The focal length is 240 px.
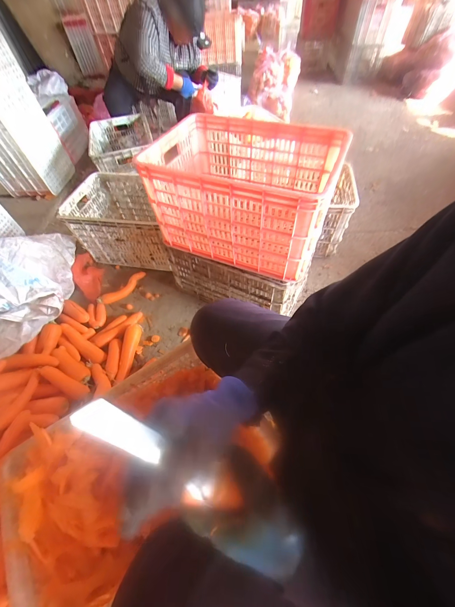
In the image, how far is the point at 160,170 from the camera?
634 millimetres

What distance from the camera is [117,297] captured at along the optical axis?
1.147m

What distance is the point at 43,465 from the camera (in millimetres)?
505

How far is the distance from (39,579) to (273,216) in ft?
2.881

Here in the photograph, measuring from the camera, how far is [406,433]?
24.4cm

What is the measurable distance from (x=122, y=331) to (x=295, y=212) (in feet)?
2.646

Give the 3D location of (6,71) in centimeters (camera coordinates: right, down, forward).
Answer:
(-143.9, -151.2, 156.6)

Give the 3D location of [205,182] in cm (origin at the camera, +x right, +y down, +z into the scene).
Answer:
(-5.5, -30.2, 60.2)

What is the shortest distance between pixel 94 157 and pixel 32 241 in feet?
2.630

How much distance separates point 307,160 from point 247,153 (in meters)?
0.234

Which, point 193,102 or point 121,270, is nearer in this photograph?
point 121,270

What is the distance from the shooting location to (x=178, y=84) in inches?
78.38

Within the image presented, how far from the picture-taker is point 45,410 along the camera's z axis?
0.722m

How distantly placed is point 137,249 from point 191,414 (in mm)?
1068

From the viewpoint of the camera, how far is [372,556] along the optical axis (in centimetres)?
20.4

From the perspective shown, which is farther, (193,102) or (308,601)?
(193,102)

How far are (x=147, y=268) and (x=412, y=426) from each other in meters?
1.242

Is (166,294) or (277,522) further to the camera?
(166,294)

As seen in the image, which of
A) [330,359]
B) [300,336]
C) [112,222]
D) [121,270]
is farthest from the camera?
[121,270]

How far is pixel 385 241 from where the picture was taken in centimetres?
133.5

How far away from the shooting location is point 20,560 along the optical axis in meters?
0.449

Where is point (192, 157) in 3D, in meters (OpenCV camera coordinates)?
(-0.139, -0.570, 0.940)

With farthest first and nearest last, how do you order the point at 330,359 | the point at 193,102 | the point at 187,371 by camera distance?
the point at 193,102
the point at 187,371
the point at 330,359
